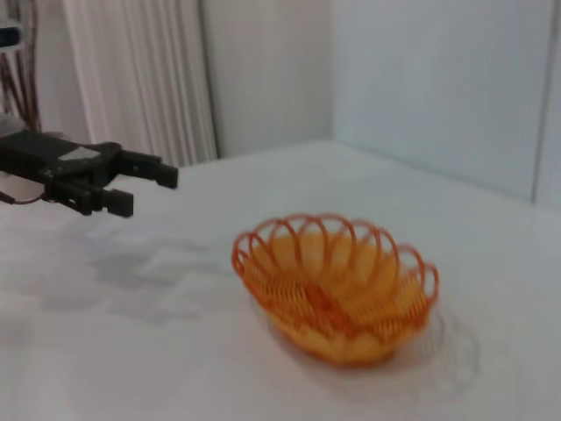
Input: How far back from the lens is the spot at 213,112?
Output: That's 1667 mm.
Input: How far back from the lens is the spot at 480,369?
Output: That's 322 mm.
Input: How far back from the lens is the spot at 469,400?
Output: That's 299 mm.
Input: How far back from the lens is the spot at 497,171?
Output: That's 602 mm.
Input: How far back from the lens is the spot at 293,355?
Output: That's 349 mm.
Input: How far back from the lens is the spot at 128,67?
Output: That's 1523 mm.
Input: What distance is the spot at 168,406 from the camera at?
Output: The camera is 314 mm from the spot at 168,406.
